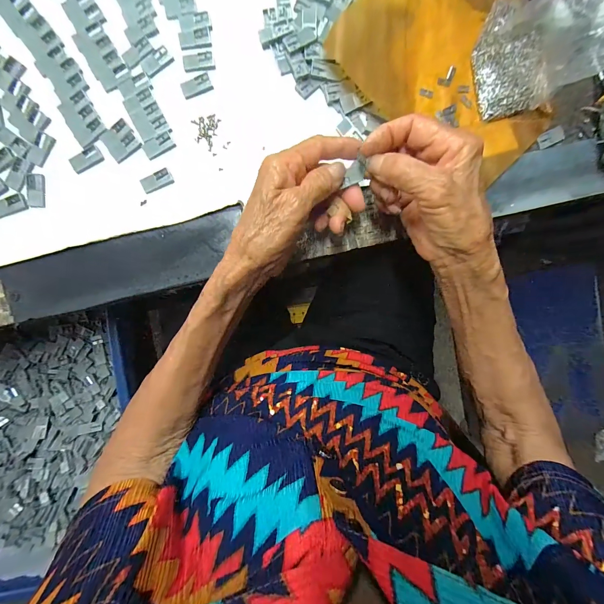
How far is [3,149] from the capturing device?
25.9cm

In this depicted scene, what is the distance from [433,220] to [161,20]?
293 millimetres

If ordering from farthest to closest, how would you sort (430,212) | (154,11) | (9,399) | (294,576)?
(9,399) > (154,11) > (430,212) > (294,576)

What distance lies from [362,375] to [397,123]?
21.4 centimetres

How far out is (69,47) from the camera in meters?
0.260

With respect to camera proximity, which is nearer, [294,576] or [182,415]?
[294,576]

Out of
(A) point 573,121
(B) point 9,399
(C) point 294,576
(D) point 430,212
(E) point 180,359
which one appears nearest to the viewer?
(C) point 294,576

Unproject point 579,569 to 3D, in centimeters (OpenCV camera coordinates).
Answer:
(14.8, 14.3, 16.0)

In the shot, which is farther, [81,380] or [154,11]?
[81,380]

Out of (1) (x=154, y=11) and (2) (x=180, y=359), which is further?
(1) (x=154, y=11)

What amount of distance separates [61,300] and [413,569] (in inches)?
12.47

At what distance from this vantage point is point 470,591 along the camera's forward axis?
0.123 meters

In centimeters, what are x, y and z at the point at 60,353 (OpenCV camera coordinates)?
(-34.7, 7.4, 43.1)

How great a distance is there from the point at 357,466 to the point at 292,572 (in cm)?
9.8

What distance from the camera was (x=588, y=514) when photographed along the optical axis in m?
0.197

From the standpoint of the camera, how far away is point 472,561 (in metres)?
0.166

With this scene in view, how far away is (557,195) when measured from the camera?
0.289m

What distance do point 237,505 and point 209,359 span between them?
0.104 metres

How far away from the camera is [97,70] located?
0.262 m

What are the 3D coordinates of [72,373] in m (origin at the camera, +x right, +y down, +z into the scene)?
(-0.331, 0.103, 0.433)

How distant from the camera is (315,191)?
0.672 ft

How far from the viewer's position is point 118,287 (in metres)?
0.265

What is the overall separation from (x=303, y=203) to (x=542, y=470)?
26.9cm
